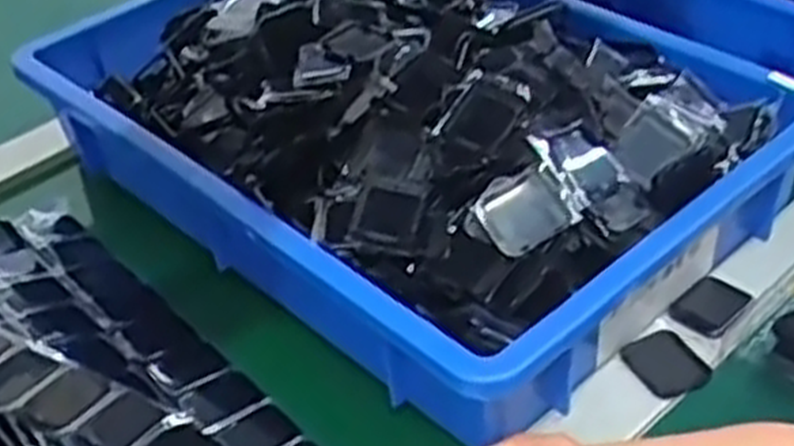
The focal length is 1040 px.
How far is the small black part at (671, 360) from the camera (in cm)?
51.7
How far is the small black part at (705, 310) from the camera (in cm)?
54.6
